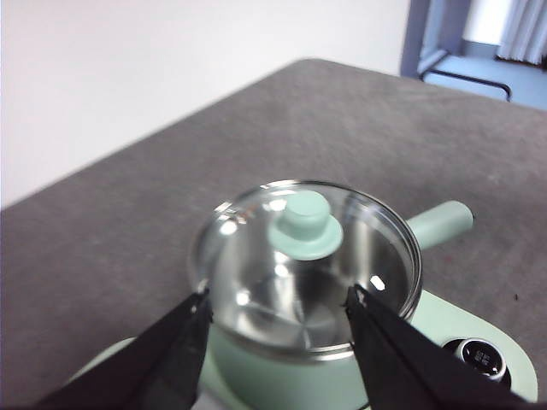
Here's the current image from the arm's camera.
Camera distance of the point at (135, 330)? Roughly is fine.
~39cm

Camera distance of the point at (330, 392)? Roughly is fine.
~24cm

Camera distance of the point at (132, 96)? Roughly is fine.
~64cm

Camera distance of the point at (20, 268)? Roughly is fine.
~46cm

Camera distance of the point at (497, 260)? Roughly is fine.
~45cm

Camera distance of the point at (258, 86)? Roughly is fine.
~86cm

